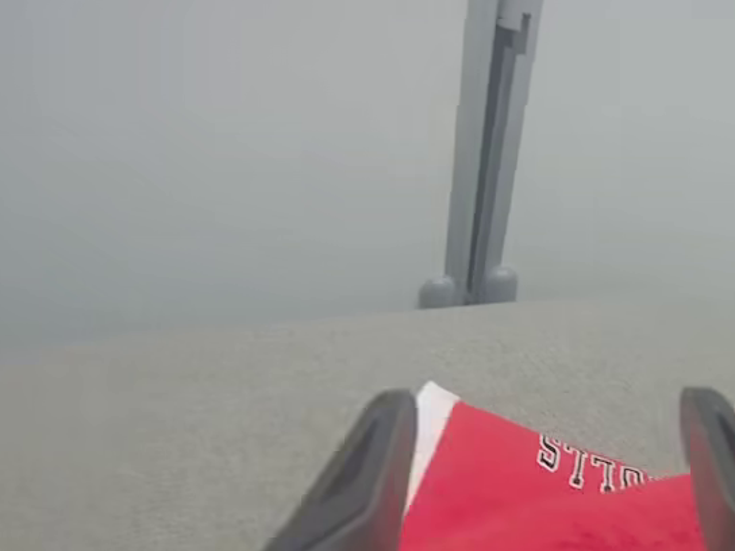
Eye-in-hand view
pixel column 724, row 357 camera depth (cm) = 37
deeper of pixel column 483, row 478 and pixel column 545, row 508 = pixel column 483, row 478
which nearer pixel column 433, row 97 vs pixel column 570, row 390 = pixel column 570, row 390
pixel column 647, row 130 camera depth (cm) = 71
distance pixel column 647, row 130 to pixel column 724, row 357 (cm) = 41
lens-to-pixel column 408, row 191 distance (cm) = 68
